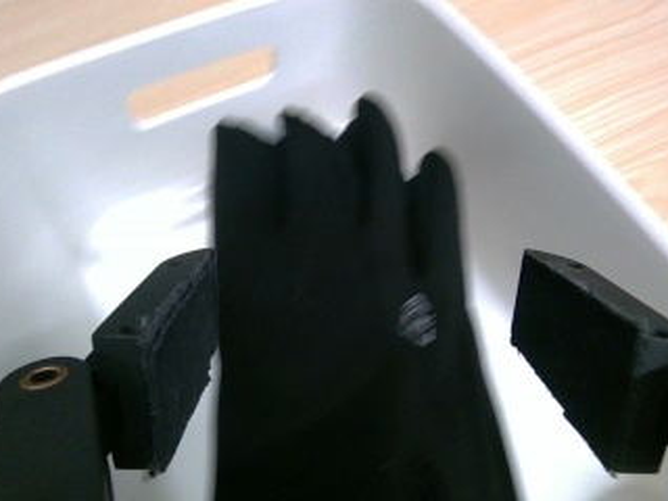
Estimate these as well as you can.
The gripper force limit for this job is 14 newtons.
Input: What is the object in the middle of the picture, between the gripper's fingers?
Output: A black glove
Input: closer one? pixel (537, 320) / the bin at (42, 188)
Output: pixel (537, 320)
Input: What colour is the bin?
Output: White or pale grey
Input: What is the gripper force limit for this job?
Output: The gripper force limit is 14 newtons.
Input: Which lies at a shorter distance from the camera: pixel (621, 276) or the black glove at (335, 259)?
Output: pixel (621, 276)
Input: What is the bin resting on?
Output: The bin is resting on a light wood-grain surface.
